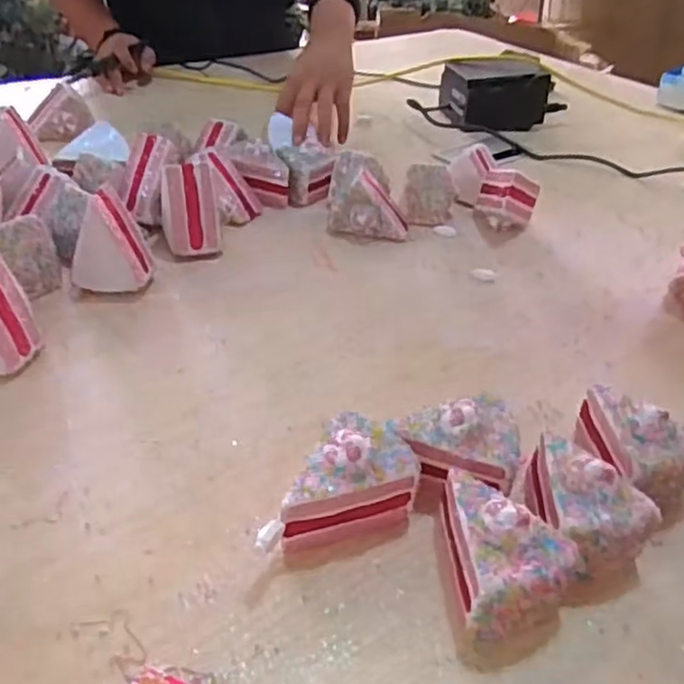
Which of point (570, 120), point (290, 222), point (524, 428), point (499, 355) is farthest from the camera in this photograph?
point (570, 120)

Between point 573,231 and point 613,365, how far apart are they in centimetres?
24.9

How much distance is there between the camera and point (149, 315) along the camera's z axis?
1.949 ft

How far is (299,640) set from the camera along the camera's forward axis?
36.5cm

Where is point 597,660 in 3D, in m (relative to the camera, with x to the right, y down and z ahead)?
(0.139, 0.173, 0.373)

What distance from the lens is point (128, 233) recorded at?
60.8cm

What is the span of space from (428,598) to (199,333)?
29.2 cm

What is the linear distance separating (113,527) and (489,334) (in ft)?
1.18

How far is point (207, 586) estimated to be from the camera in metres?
0.39

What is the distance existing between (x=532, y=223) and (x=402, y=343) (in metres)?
0.30

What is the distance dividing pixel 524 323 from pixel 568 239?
0.637 ft

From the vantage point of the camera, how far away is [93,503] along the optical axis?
0.42 m

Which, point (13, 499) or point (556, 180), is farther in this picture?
point (556, 180)

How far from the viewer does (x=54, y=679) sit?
13.20 inches

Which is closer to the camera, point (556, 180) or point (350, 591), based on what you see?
point (350, 591)

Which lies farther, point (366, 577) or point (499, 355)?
point (499, 355)

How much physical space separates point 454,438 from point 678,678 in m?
0.17

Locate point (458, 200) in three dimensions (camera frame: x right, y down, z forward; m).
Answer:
(0.139, -0.168, 0.814)

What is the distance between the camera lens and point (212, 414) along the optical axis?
49.7 centimetres

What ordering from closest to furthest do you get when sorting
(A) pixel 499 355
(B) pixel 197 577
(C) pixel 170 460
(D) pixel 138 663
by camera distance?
(D) pixel 138 663 < (B) pixel 197 577 < (C) pixel 170 460 < (A) pixel 499 355

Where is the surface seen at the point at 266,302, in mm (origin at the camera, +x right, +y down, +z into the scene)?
(-69, -36, 625)

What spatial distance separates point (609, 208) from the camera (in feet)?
2.83

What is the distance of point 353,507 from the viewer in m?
0.40
